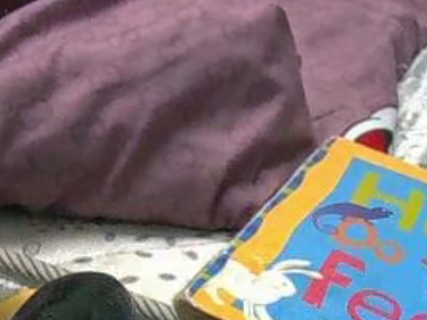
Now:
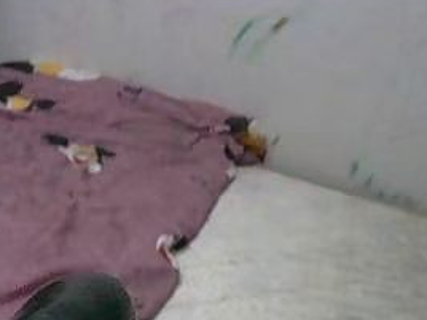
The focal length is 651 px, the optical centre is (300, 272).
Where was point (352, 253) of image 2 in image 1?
out of view
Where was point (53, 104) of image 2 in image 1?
out of view
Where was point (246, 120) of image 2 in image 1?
out of view
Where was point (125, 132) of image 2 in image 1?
out of view
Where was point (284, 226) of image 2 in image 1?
out of view
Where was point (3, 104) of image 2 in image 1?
out of view
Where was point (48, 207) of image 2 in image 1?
out of view
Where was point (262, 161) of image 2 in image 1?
out of view
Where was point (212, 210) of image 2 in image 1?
out of view
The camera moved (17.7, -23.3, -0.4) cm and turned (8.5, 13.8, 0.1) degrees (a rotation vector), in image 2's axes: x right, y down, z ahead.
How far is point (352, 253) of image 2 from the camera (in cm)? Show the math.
Same point in image 1: out of view, so can't triangulate
Estimated depth ≈ 111.3 cm
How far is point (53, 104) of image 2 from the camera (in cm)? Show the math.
Same point in image 1: out of view, so can't triangulate
Estimated depth ≈ 123.6 cm
